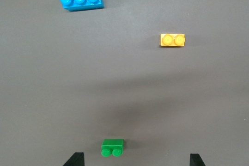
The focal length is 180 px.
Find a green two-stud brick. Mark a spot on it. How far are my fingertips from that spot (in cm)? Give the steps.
Where the fingertips would meet: at (138, 157), depth ≈ 16.4 cm
Green two-stud brick: at (113, 147), depth ≈ 54.4 cm
Forward = object depth - fingertip depth = 54.4 - 16.4 = 38.0 cm
Right of the fingertips ≈ -9.9 cm
Down from the fingertips ≈ 11.4 cm
Straight-line distance = √(forward² + right² + down²) = √(38.0² + (-9.9)² + 11.4²) = 40.9 cm
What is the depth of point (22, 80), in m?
0.50
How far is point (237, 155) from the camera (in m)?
0.62
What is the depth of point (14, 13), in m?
0.46
